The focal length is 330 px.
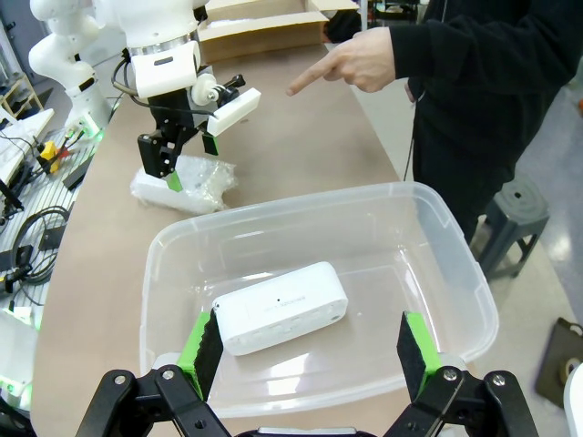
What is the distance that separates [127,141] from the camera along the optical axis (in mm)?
660

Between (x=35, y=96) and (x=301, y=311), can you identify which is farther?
(x=35, y=96)

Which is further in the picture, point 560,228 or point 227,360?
point 560,228

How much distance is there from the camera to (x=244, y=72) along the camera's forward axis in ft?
2.594

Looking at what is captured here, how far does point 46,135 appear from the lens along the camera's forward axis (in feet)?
3.432

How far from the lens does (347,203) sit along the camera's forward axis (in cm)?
36.8

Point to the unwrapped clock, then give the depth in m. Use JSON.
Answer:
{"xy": [281, 307], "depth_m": 0.315}

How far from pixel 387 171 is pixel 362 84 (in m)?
0.169

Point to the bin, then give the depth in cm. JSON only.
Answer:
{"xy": [438, 208], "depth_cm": 34.0}

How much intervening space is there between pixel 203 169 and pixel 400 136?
1751mm

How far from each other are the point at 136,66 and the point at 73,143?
82.9cm

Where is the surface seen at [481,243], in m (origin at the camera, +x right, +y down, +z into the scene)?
(0.836, 0.074, 1.289)

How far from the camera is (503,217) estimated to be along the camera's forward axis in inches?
41.49

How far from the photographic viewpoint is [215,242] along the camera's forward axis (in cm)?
37.7

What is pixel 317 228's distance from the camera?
389 millimetres

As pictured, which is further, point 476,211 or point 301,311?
point 476,211

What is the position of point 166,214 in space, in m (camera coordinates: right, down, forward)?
(-0.203, -0.020, 0.507)

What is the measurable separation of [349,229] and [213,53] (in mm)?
721

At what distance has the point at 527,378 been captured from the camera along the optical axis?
102.8 cm
